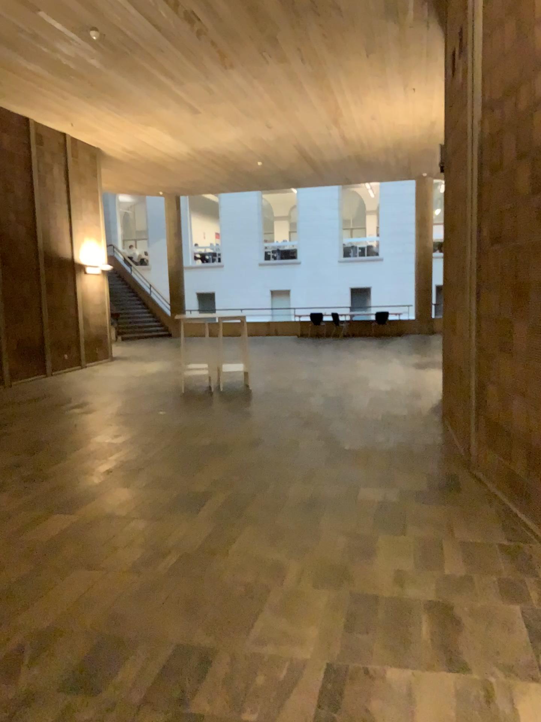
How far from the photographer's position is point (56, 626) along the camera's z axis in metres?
2.88

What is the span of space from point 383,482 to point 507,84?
2963 millimetres

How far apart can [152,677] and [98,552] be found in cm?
132

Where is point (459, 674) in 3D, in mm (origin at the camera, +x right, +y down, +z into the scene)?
(756, 1269, 2430)

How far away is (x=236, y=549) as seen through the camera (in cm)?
362

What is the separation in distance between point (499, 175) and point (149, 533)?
11.0 feet

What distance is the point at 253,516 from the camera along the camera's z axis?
4.15 meters

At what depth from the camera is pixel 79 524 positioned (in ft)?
13.4

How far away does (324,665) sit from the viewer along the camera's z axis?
2.52 meters

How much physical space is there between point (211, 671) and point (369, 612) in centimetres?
83

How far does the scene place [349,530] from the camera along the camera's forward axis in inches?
153

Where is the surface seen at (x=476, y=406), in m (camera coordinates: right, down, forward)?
(1.62, 0.37, 4.78)

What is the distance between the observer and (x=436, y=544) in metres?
3.64

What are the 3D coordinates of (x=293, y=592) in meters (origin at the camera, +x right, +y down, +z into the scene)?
(0.11, 1.20, 3.11)

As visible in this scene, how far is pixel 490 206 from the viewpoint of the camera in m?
4.24

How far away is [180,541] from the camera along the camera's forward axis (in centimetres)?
377

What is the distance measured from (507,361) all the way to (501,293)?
0.48m
